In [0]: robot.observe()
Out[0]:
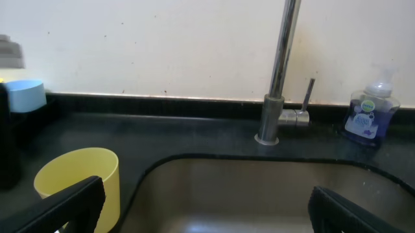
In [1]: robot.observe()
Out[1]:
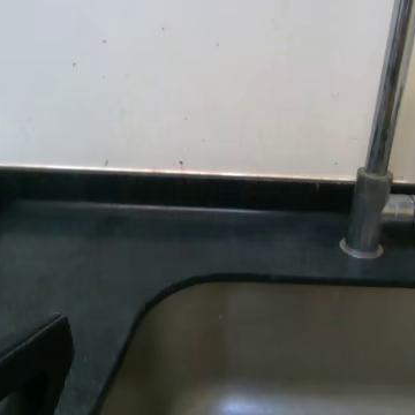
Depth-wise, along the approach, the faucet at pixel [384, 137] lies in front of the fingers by 283mm.
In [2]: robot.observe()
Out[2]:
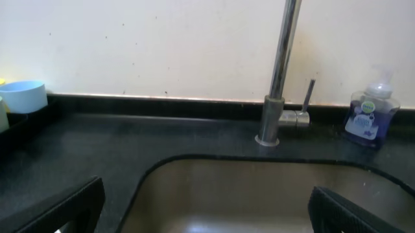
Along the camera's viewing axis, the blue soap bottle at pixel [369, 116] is 412mm out.
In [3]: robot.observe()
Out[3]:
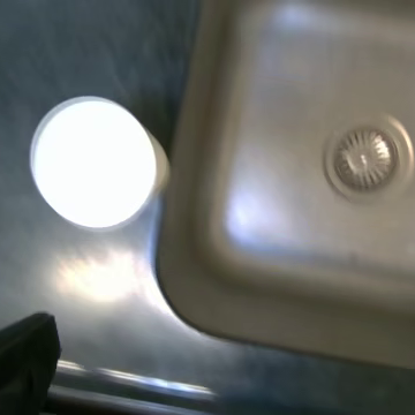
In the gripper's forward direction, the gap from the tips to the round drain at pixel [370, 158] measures 220mm.
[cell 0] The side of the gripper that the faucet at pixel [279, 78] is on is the right.
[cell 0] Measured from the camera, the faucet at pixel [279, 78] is 364mm away.
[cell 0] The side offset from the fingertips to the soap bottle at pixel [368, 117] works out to 312mm to the right.
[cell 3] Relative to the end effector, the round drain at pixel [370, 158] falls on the right.
